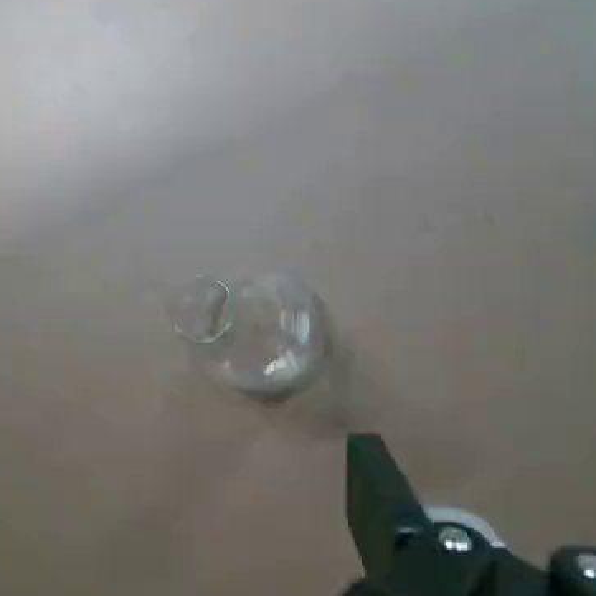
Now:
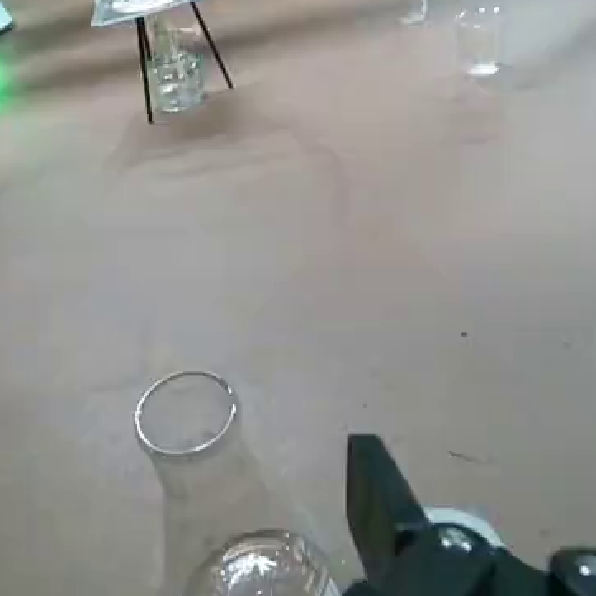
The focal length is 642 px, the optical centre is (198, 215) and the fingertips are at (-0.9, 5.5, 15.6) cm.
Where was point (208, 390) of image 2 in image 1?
[206, 294]
